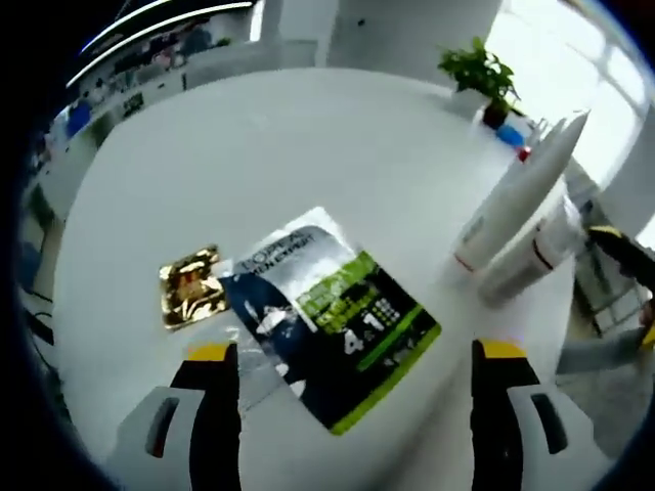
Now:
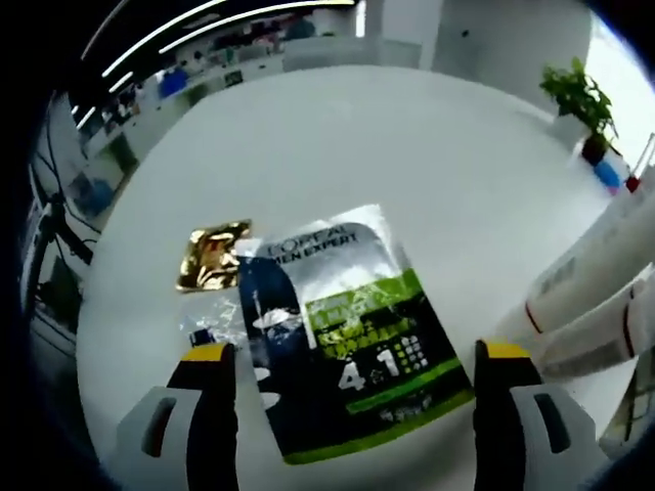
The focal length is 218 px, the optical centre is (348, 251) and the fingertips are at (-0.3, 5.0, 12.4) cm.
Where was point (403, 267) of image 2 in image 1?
[357, 251]
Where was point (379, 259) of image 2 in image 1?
[337, 249]
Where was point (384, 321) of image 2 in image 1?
[358, 294]
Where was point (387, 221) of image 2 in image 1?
[333, 219]
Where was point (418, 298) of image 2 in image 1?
[375, 270]
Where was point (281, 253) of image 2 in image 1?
[256, 265]
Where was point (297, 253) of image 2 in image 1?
[269, 262]
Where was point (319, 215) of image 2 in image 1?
[272, 225]
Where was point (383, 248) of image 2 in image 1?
[336, 240]
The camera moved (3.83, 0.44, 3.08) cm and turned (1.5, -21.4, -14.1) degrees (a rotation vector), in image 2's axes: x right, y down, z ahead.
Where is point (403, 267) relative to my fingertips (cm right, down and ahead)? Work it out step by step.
Match in image 1: (357, 251)
Lens distortion: small
Without the rotation = (357, 251) rotated by (-1.5, 21.4, 14.1) degrees = (442, 270)
Parallax in x = 442 - 403 = 39 px
Pixels from centre = 442 - 348 = 94 px
Depth = (focal length · move right - pixels from centre · move ahead) / parallax = (218 · 3.83 - 94 · 3.08) / 39 = (834.94 - 289.52) / 39 = 545.42 / 39 = 14.0 cm
Right of the camera ≈ 3.7 cm
Down from the camera ≈ 1.0 cm
From the fingertips = (right, down, depth) - fingertips = (3.7, 1.0, 14.0) - (-0.3, 5.0, 12.4) = (4.0, -4.0, 1.6) cm
Between the fingers? no
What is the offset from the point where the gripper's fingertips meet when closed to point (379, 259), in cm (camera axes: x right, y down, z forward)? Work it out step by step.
Match in image 1: (337, 249)
Lens distortion: small
Without the rotation = (337, 249) rotated by (-1.5, 21.4, 14.1) degrees = (420, 262)
Parallax in x = 420 - 379 = 41 px
Pixels from centre = 420 - 348 = 72 px
Depth = (focal length · move right - pixels from centre · move ahead) / parallax = (218 · 3.83 - 72 · 3.08) / 41 = (834.94 - 221.76) / 41 = 613.18 / 41 = 15.0 cm
Right of the camera = (x - centre x) · depth / focal length = (379 - 348) · 15.0 / 218 = 2.1 cm
Down from the camera = (y - centre y) · depth / focal length = (259 - 251) · 15.0 / 218 = 0.6 cm
From the fingertips = (right, down, depth) - fingertips = (2.1, 0.6, 15.0) - (-0.3, 5.0, 12.4) = (2.4, -4.4, 2.6) cm
Between the fingers? no
